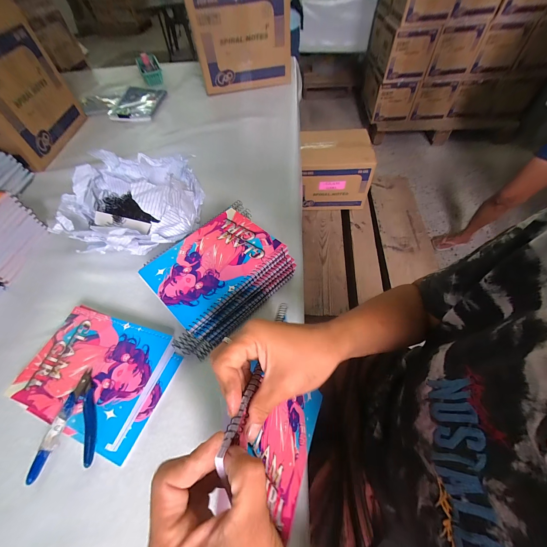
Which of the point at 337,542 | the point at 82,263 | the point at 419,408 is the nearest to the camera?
the point at 419,408

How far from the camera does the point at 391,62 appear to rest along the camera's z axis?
157.9cm

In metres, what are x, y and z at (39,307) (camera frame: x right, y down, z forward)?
(-0.448, 0.065, 0.471)

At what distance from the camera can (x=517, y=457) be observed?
0.181m

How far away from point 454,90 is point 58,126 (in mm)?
2326

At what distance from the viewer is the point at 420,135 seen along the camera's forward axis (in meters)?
1.969

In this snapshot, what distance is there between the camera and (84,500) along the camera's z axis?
300mm

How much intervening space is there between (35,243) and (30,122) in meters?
0.433

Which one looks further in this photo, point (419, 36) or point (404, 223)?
point (419, 36)

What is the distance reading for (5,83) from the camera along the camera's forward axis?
2.137ft

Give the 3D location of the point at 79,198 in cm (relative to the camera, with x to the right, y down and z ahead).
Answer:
(-40.6, -15.7, 51.6)

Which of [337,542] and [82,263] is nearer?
[337,542]

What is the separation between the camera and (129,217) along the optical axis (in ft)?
1.727

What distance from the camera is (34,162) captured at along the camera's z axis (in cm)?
72.7

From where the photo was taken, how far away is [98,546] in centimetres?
27.4

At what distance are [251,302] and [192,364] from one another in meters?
0.133

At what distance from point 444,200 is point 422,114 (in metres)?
0.752

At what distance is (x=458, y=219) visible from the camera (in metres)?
1.554

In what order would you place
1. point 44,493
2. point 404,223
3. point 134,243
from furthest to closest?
1. point 404,223
2. point 134,243
3. point 44,493

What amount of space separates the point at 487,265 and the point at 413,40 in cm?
207.1

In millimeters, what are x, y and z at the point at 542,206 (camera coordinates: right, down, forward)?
(1554, -386, 1423)

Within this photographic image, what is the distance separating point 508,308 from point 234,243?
0.348m

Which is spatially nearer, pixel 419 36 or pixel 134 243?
pixel 134 243
